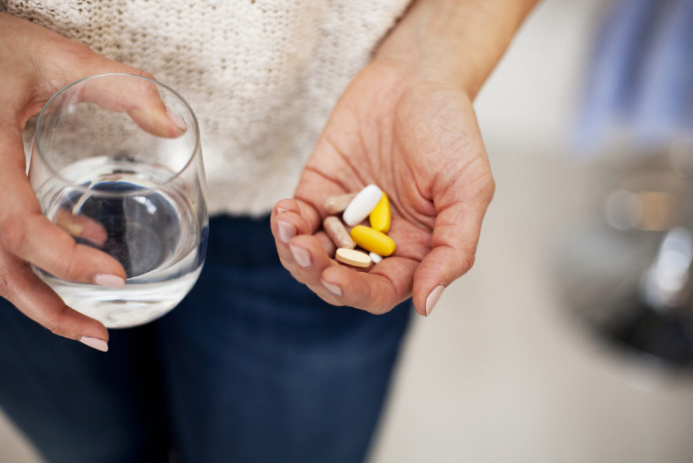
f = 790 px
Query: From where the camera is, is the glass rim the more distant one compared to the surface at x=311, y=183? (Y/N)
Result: N.
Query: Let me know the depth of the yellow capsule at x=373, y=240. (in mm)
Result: About 393 mm.
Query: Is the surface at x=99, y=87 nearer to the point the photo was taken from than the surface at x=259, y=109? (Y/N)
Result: Y.
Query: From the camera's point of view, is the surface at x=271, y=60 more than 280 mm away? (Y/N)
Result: Y.
